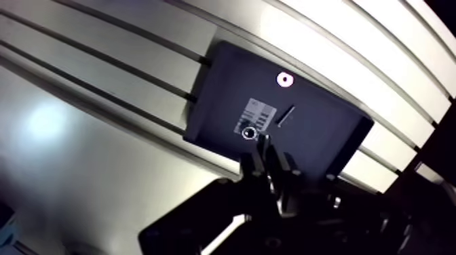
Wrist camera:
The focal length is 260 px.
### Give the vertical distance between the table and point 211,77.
About 2.9 cm.

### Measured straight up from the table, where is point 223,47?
About 3.1 cm.

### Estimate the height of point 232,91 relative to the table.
About 0.0 cm.

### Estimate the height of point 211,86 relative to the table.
About 2.7 cm.

